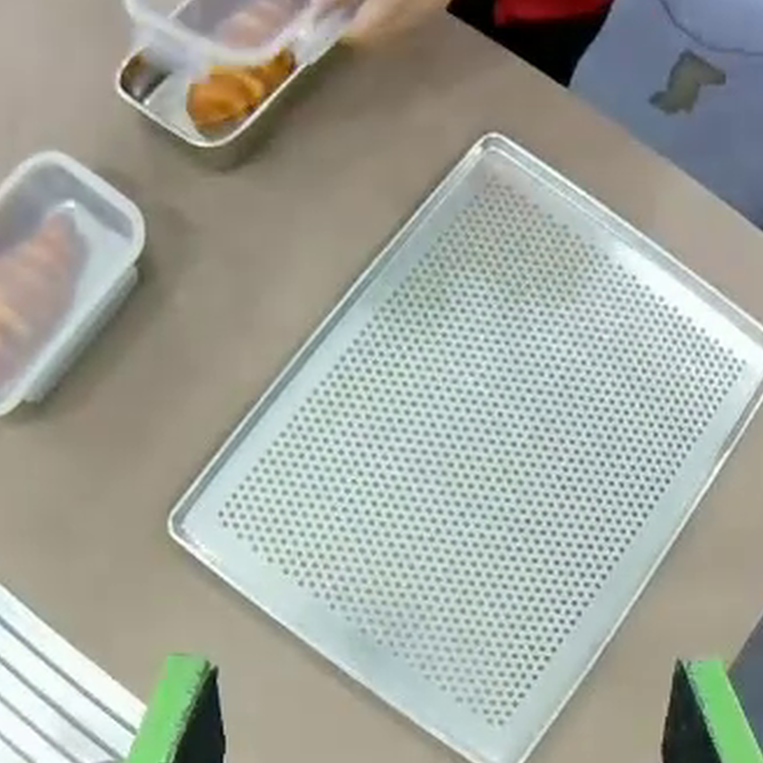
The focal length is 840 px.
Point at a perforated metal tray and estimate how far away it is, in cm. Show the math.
Pixel: (454, 494)
Edges: (329, 660), (646, 237)
Span in pixels = sqrt((646 - 329)**2 + (660 - 237)**2) = 529 px
Real span ~ 40.9 cm
Depth = focal length * real span / span in pixels = 840 * 40.9 / 529 = 64.9 cm
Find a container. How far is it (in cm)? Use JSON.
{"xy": [36, 273], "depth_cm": 57.9}
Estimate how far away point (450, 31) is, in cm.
68.6
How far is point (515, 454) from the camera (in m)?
0.620
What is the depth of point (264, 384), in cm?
61.4
